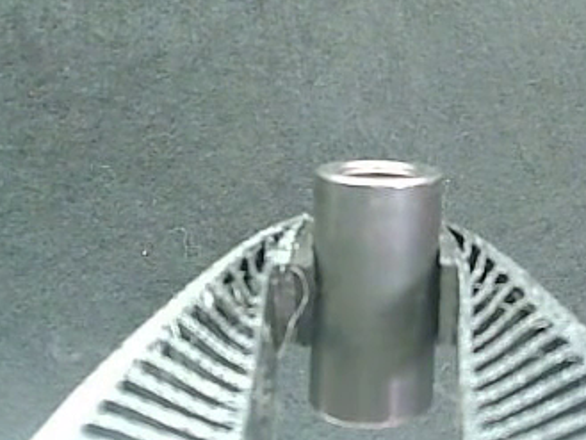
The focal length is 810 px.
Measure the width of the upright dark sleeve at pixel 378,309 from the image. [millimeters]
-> 19 mm
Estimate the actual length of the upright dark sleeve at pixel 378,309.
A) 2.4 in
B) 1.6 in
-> B
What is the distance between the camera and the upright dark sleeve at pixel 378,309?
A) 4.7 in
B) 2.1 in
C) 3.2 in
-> A
